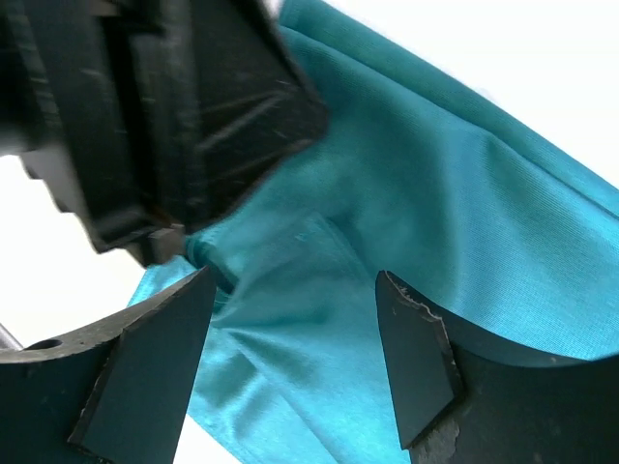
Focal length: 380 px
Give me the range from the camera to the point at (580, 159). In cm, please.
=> 13.4
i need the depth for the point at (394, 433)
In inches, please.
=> 7.5
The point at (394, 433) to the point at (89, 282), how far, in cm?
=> 20.5
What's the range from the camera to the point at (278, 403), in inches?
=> 8.4
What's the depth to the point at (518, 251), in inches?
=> 5.8
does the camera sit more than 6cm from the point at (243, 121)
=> yep
